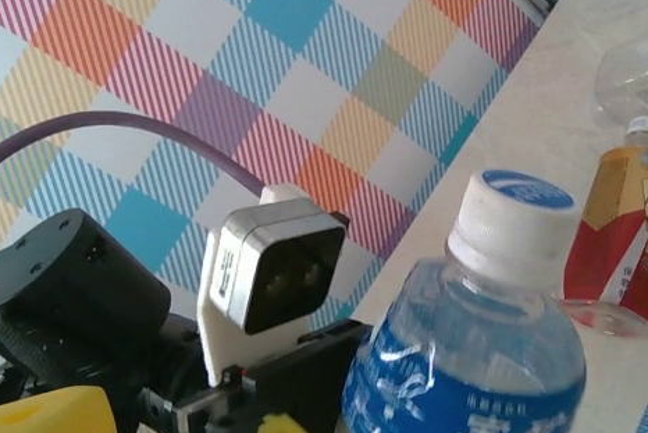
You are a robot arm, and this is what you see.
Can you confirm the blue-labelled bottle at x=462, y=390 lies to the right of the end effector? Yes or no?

Yes

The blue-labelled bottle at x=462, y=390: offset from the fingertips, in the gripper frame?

Right: 0.020 m, then down: 0.027 m, then forward: 0.032 m

